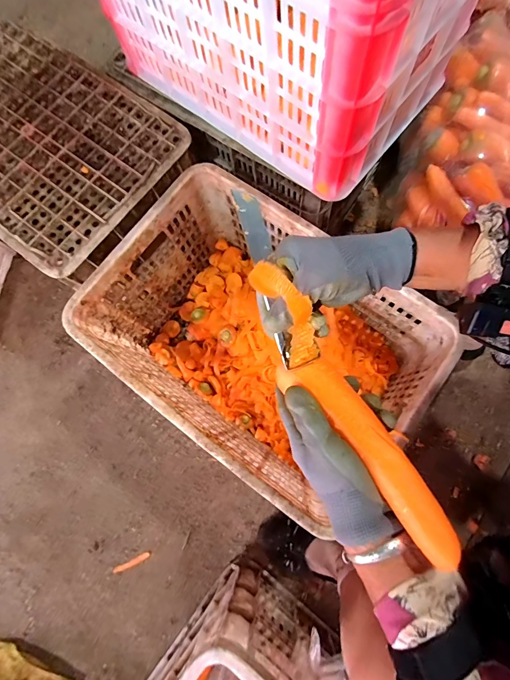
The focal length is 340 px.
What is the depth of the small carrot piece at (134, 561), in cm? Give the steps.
Endpoints: (112, 573), (151, 553)
Physical size ≈ 8.7 cm
Size in the image = √((151 − 112)² + (573 − 553)²) = 44 px
Depth = focal length × physical size ÷ size in the image = 340 × 8.7 ÷ 44 = 67.2 cm
